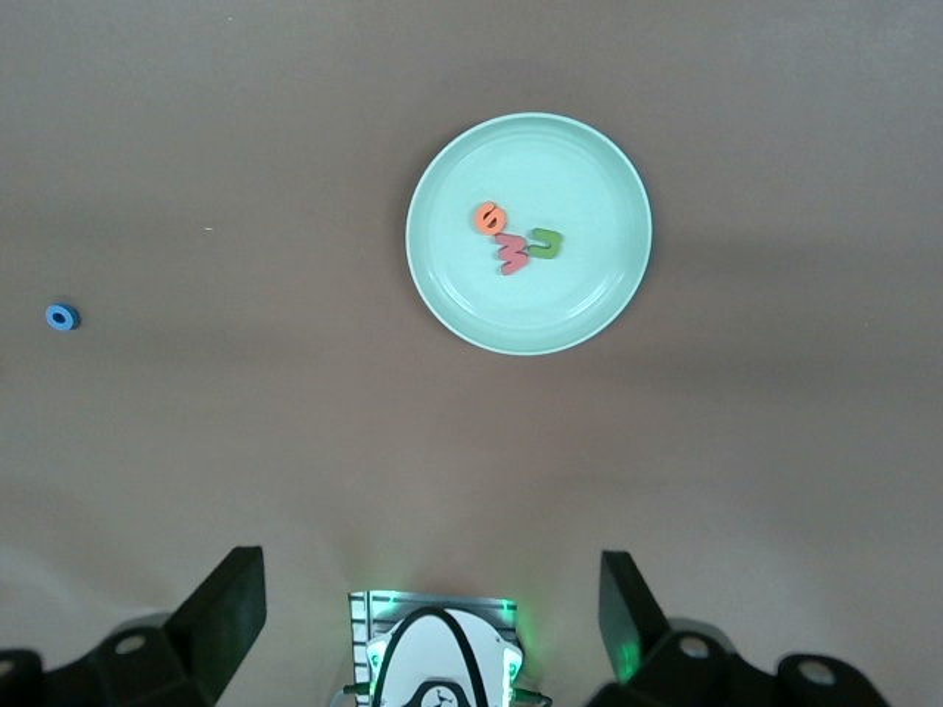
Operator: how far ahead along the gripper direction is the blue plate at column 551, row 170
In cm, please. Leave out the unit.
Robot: 31.2
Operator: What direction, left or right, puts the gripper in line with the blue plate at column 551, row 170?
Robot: right
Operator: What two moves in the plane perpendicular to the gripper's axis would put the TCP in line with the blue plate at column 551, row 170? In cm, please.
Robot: right 7.5; up 17.3
